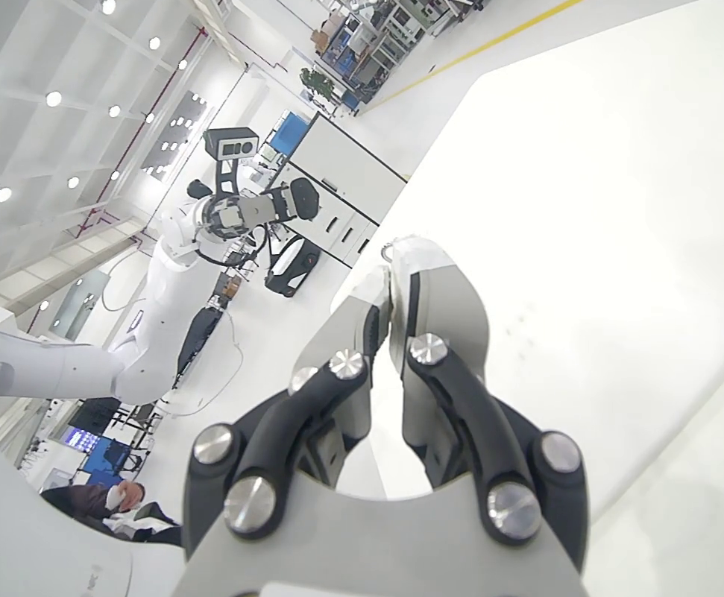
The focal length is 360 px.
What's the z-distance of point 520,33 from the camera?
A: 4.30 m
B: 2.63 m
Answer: B
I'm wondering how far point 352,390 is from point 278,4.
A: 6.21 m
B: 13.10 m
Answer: A
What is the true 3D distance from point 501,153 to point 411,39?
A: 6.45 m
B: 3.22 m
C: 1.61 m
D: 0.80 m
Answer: A
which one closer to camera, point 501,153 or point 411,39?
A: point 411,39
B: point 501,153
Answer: B
